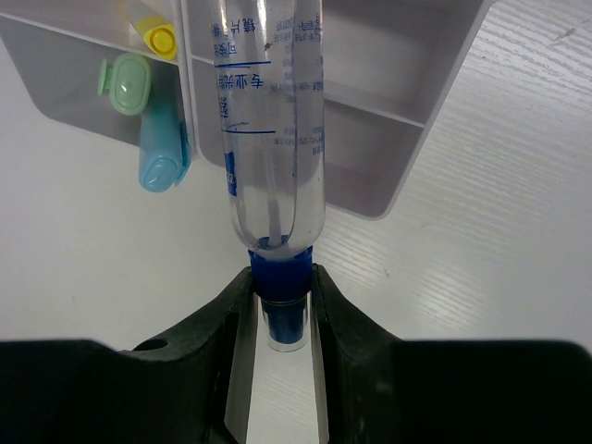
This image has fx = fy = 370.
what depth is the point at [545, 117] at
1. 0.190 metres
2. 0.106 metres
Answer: 1
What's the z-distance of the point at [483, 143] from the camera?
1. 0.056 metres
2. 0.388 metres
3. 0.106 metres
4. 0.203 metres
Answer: 4
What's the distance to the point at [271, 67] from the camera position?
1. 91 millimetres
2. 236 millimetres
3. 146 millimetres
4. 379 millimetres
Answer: 1
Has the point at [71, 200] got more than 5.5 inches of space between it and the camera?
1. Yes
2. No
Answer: 1
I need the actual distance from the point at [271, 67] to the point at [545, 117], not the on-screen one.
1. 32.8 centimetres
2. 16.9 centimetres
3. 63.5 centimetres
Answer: 2
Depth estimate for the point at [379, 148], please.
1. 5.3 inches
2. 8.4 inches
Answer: 2
